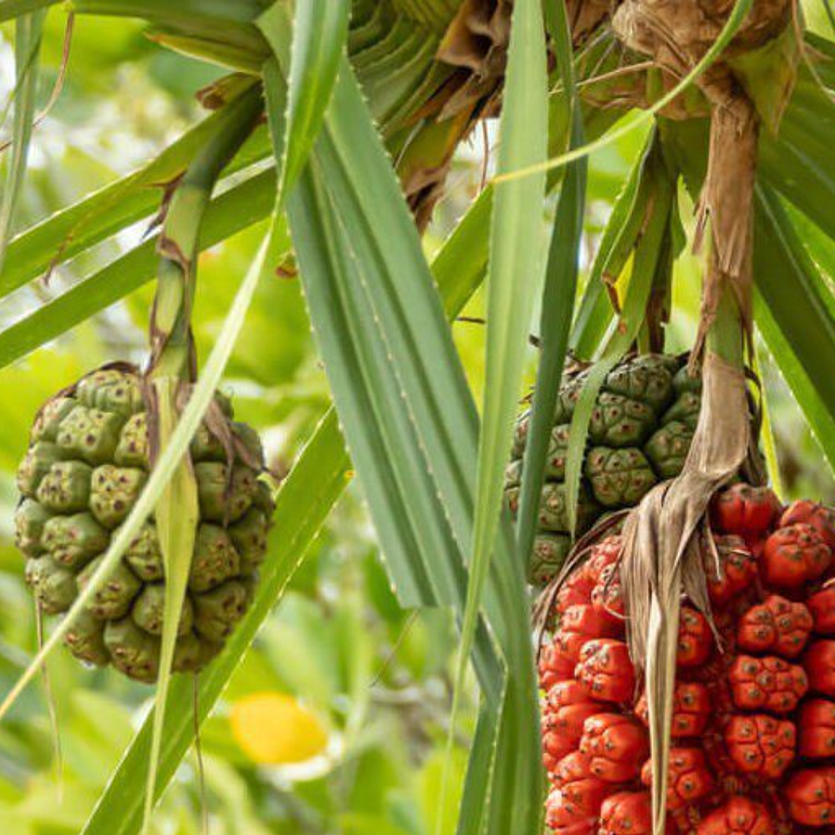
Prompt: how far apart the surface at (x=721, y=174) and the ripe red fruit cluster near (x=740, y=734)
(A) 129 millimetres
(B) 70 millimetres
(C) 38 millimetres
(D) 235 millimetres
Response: (D)

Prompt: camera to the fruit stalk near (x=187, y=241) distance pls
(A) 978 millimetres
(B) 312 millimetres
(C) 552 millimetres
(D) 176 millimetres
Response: (A)

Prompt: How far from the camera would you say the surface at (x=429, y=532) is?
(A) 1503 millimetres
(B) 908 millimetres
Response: (B)

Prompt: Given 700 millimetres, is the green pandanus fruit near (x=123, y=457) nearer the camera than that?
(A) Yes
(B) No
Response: (B)

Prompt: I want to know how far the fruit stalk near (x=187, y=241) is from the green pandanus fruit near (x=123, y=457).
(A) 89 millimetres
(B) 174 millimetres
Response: (A)

